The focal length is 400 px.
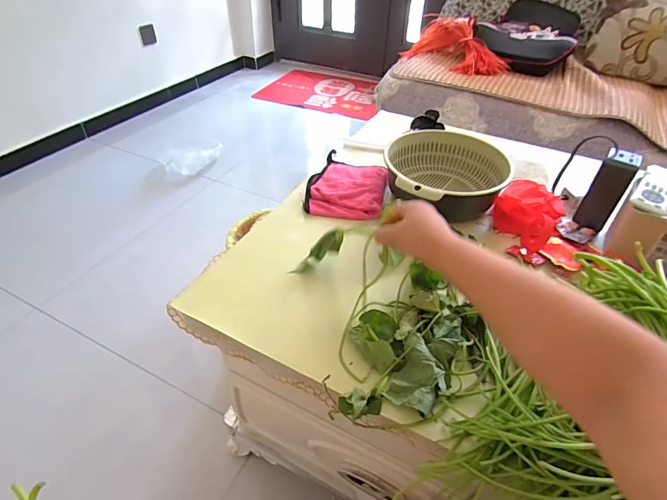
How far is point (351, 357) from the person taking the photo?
485mm

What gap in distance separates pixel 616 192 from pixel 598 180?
0.035 metres

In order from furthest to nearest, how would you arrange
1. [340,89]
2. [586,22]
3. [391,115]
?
[340,89] → [586,22] → [391,115]

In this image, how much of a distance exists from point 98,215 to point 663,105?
2489mm

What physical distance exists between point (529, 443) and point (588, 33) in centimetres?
186.4

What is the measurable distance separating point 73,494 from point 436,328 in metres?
1.501

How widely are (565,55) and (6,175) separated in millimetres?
2361

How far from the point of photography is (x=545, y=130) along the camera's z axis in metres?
1.271

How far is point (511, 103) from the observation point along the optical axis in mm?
1313

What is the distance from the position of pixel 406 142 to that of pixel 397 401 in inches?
19.63

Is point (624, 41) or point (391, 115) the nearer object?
point (391, 115)

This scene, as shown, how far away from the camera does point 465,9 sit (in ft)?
6.038

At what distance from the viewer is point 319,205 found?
0.709 meters

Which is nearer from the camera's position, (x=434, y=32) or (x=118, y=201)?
(x=434, y=32)

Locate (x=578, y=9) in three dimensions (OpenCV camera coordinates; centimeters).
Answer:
(104.9, -103.0, 170.1)

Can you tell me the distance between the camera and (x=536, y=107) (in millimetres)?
1277

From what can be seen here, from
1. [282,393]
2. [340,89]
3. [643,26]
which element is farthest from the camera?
[340,89]

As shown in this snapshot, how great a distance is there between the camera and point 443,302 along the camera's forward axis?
20.16 inches

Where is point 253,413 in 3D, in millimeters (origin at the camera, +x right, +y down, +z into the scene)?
(-141, 288, 700)

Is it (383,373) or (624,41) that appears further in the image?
(624,41)

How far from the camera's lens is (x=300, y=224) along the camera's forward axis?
2.280 feet

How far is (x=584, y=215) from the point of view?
67.9 centimetres

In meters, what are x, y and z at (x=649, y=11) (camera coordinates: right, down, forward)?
(1.156, -0.872, 1.450)
